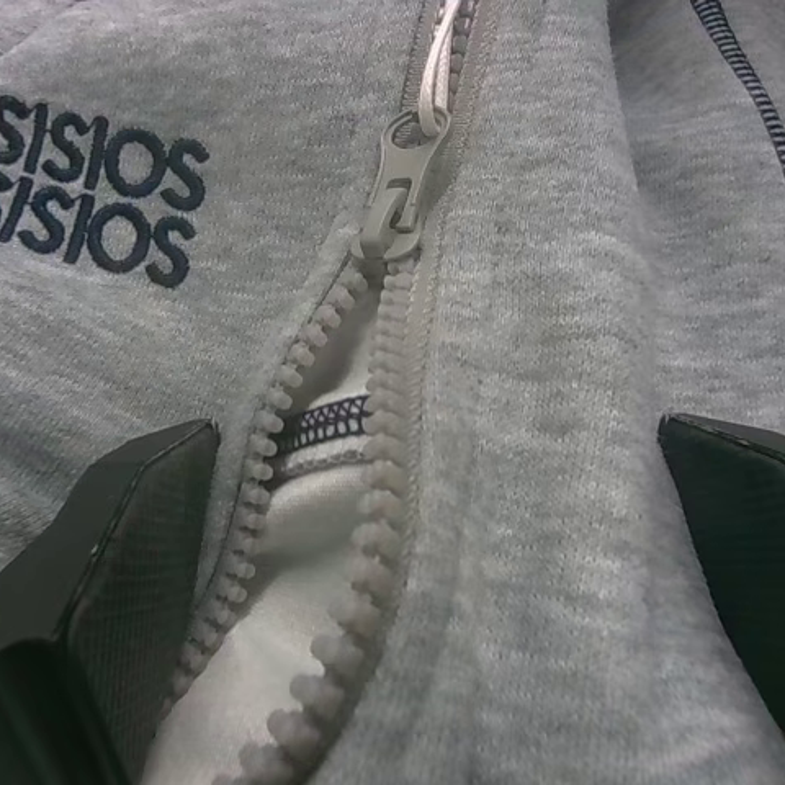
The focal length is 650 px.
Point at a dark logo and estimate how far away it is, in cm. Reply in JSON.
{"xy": [76, 159], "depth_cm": 11.4}
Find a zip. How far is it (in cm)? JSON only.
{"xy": [417, 156], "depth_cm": 10.7}
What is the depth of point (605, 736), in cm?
6.5
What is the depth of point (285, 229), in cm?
11.2
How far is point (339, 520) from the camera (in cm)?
8.7
